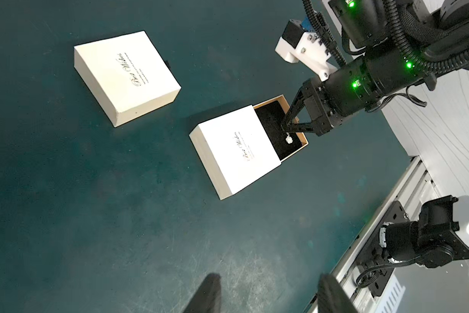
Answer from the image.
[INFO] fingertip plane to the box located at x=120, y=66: 222 millimeters
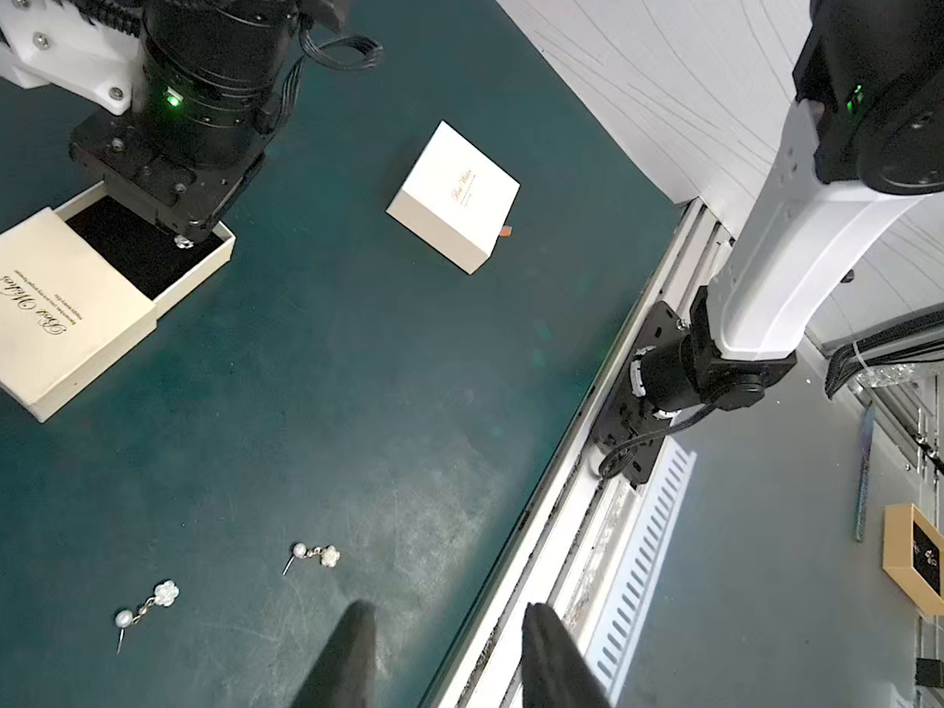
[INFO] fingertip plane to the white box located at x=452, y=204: 373 millimeters
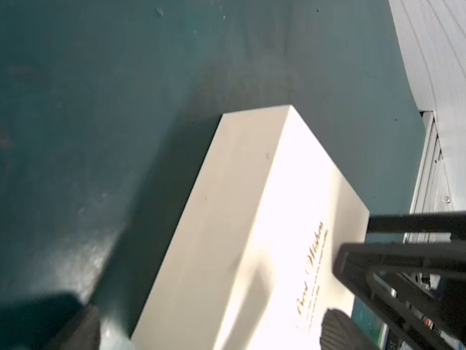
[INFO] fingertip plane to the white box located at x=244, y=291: 5 millimeters
